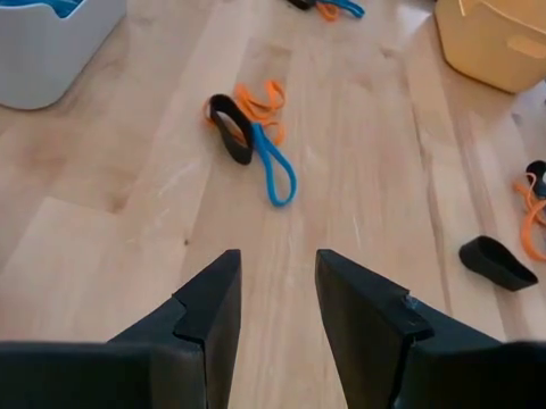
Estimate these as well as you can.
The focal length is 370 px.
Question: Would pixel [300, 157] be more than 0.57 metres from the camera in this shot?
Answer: no

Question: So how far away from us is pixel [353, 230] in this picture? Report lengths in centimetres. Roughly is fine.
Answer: Looks like 28 centimetres.

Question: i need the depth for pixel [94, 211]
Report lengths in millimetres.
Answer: The depth is 225 millimetres.

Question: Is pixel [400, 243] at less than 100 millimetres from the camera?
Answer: no

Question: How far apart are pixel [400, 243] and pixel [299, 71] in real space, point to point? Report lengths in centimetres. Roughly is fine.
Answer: Somewhere around 20 centimetres.

